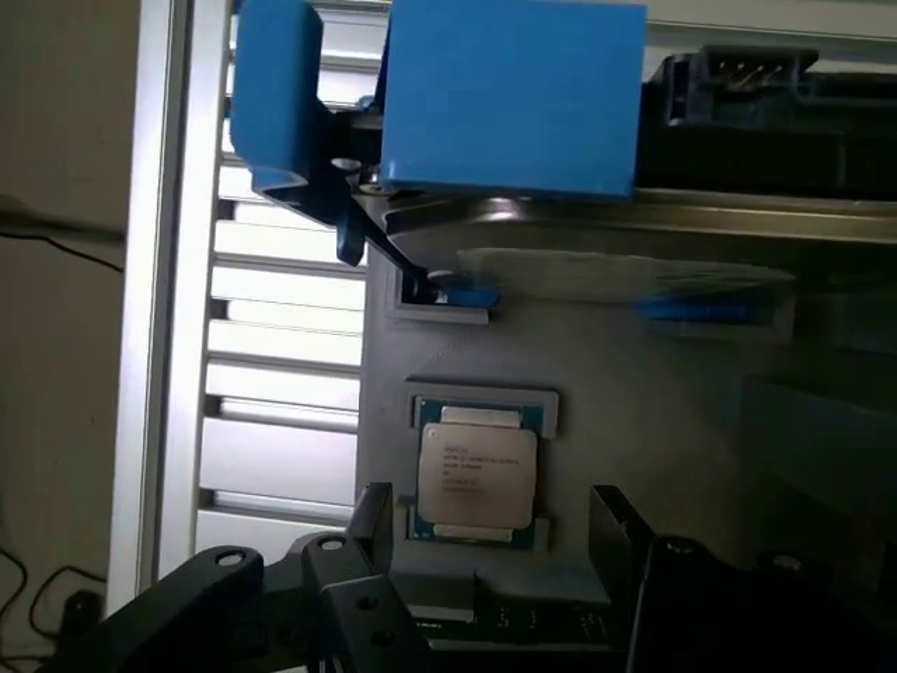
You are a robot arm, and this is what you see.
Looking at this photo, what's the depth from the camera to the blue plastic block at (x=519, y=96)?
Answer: 54 mm
